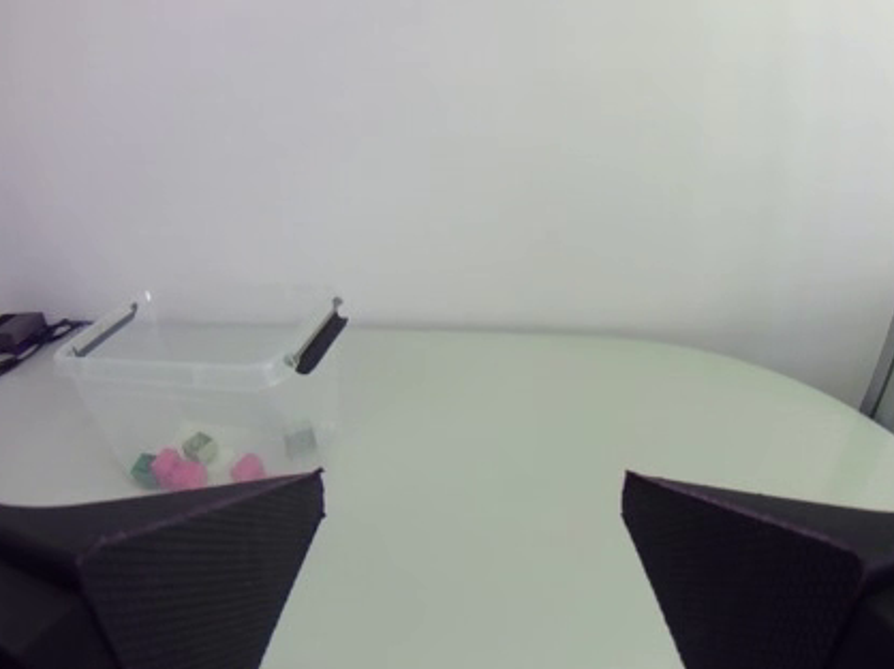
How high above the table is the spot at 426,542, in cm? approximately 0.0 centimetres
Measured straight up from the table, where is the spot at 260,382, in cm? approximately 16.9 centimetres
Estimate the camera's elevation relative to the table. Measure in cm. approximately 34.0 centimetres
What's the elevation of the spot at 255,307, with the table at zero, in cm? approximately 15.3 centimetres
